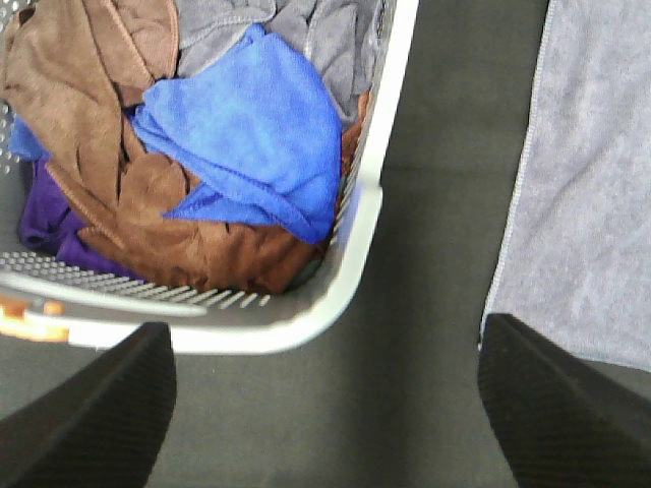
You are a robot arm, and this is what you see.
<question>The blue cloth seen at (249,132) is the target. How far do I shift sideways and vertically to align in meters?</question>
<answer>0.048 meters left, 0.006 meters up</answer>
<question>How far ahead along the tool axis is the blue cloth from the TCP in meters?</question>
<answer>around 0.252 meters</answer>
